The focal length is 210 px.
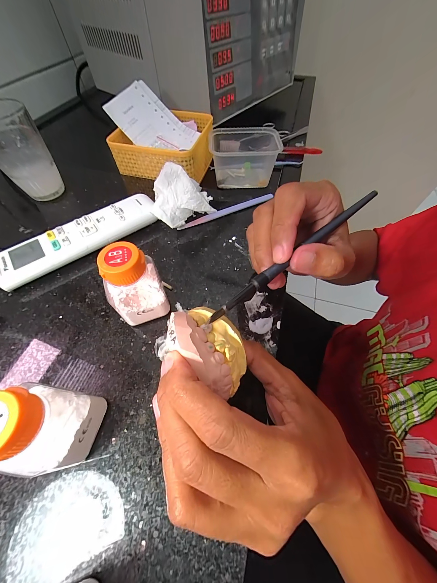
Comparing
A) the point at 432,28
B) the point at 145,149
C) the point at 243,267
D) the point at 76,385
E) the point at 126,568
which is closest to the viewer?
the point at 126,568

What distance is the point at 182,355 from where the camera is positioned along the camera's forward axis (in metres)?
0.107

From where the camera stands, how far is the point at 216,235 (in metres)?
0.260

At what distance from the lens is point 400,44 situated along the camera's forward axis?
0.631 m

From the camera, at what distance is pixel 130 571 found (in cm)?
11.9

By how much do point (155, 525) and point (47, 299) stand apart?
0.206m

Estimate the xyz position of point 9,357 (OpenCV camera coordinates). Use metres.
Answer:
(-0.180, 0.057, 0.183)

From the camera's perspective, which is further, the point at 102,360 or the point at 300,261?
the point at 102,360

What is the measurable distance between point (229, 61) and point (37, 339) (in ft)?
1.682

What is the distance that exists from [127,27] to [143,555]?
69.5 cm

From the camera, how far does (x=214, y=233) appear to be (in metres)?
0.262

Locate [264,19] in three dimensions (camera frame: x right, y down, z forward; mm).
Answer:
(83, -493, 384)

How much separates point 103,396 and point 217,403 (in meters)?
0.121

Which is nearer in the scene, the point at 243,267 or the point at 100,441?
the point at 100,441

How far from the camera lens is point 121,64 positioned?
1.453 ft

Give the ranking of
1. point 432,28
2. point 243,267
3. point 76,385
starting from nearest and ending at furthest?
point 76,385 < point 243,267 < point 432,28

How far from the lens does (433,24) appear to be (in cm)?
62.8

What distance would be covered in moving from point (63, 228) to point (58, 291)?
7.3 cm

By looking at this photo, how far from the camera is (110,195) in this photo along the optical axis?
31.0 centimetres

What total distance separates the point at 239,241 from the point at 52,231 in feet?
0.687

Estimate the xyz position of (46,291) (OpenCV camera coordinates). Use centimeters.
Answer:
(-17.8, 0.0, 21.8)

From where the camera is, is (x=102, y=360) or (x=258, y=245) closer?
(x=258, y=245)

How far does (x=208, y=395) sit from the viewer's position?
0.306ft
